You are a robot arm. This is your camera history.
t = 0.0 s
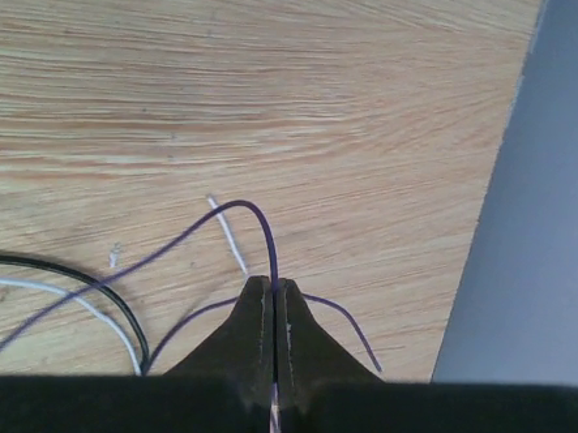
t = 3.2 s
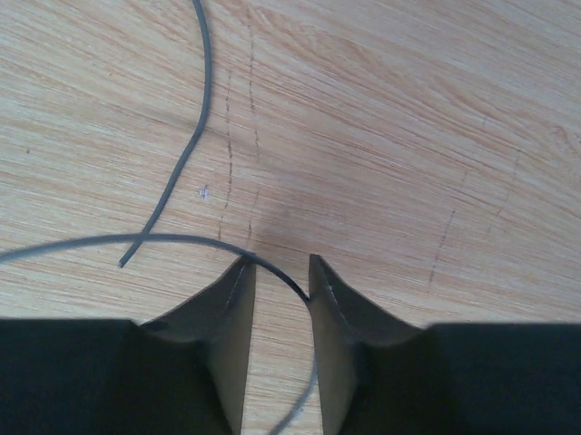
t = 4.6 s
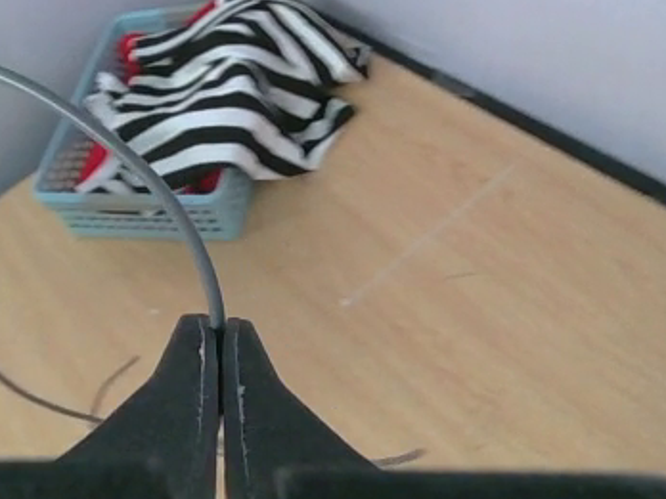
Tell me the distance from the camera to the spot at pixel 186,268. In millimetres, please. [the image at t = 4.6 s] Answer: 735 mm
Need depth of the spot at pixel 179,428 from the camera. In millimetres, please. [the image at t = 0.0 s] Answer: 39 mm
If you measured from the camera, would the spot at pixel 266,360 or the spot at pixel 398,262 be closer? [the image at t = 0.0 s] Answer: the spot at pixel 266,360
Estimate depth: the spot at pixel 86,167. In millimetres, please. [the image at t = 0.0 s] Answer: 161 mm
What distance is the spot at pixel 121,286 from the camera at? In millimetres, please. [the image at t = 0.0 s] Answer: 185 mm
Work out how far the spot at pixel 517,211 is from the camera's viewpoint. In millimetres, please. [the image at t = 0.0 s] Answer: 377 mm
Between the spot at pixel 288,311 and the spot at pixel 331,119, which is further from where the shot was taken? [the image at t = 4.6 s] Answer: the spot at pixel 331,119
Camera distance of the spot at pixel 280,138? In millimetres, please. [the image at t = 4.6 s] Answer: 753 mm
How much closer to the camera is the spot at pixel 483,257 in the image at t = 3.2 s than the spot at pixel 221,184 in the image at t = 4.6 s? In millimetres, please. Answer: 511 mm
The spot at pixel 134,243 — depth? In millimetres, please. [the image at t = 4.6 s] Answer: 767 mm
